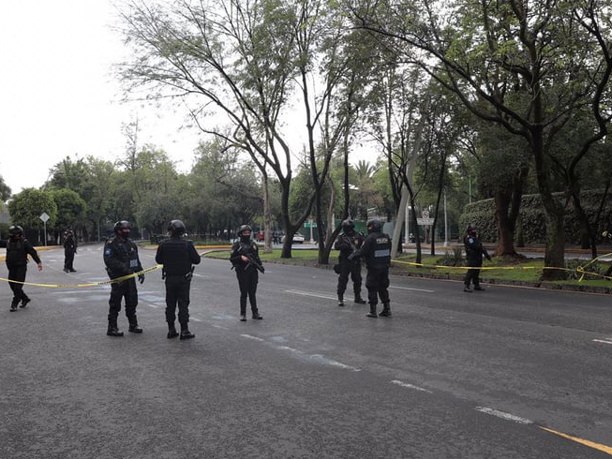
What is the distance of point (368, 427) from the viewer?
4.50 metres

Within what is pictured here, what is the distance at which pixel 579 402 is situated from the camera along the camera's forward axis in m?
5.07

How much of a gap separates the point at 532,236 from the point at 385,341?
34.8 meters

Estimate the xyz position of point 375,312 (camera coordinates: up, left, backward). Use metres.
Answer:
(-1.50, -1.26, -10.39)

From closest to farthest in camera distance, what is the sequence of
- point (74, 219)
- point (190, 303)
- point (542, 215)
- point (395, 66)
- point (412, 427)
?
point (412, 427), point (190, 303), point (395, 66), point (542, 215), point (74, 219)

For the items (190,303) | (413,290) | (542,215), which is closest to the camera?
(190,303)

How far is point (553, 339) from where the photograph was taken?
8.06 m

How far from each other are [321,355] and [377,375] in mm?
1157

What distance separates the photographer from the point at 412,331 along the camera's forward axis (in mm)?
8897

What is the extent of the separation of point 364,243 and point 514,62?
306 inches

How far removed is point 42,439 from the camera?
14.4 feet

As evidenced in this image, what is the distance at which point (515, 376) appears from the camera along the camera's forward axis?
602cm

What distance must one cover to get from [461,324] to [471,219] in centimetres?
3721

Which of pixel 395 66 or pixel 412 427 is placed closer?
pixel 412 427

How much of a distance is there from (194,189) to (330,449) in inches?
2499

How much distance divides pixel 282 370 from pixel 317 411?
1.54 m

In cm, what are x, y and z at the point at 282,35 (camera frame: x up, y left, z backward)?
(834, 100, -2479)

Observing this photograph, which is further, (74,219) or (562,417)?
(74,219)

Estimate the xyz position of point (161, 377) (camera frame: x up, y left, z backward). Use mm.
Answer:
(-1611, 1574, -6252)

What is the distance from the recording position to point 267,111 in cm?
2878

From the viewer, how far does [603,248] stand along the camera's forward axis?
33600mm

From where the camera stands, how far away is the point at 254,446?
416 centimetres

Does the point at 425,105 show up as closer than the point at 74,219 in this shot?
Yes
